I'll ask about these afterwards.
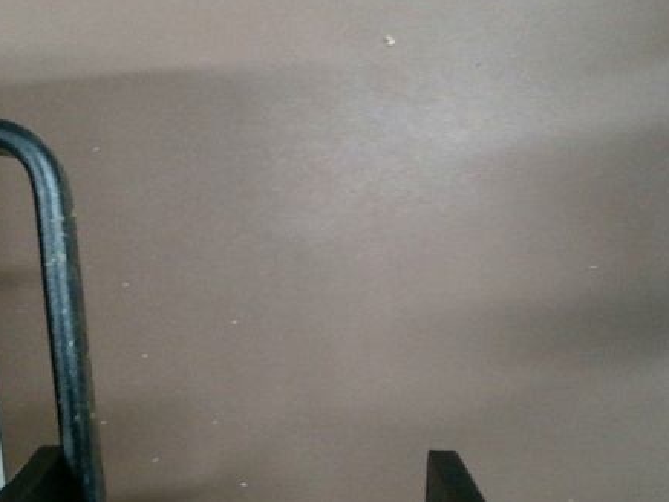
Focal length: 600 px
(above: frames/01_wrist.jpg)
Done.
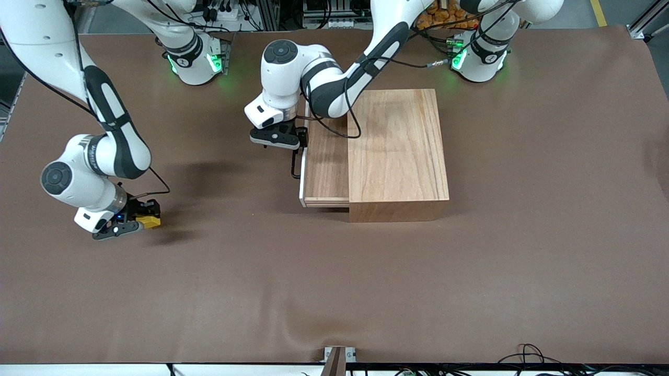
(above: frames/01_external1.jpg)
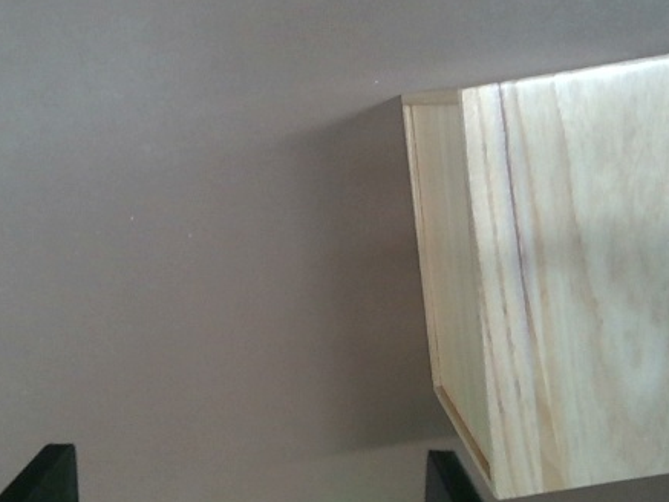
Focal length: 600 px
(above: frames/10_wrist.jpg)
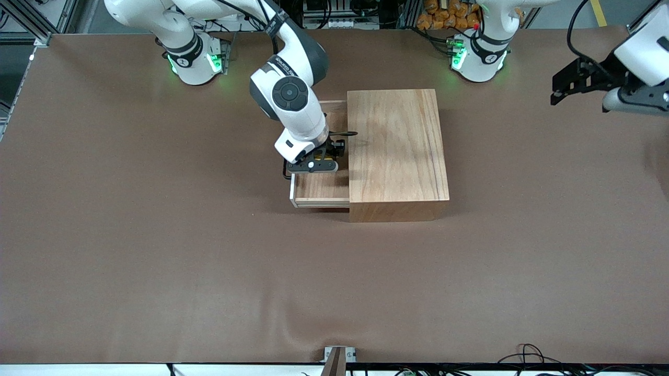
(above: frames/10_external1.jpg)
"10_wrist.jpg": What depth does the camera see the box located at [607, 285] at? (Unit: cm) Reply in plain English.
Along the camera's viewing axis, the box located at [607, 285] is 47.9 cm out.
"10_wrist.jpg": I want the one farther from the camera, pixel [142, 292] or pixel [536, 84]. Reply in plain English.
Between pixel [142, 292] and pixel [536, 84], the more distant from the lens is pixel [142, 292].
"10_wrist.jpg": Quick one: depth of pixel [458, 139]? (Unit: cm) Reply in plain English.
Pixel [458, 139] sits 46.1 cm from the camera.
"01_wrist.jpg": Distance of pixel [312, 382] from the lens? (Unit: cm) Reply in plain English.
Pixel [312, 382] has a depth from the camera of 29.8 cm.
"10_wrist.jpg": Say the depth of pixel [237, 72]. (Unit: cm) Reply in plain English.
From the lens, pixel [237, 72] is about 61.9 cm away.
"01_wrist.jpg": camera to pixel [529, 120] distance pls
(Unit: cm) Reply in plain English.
The camera is separated from pixel [529, 120] by 32.8 cm.
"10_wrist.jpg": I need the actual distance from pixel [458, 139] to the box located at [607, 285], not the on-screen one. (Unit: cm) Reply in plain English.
The distance separating pixel [458, 139] and the box located at [607, 285] is roughly 16.4 cm.
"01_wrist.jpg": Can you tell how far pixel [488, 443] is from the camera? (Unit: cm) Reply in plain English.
The depth of pixel [488, 443] is 31.6 cm.
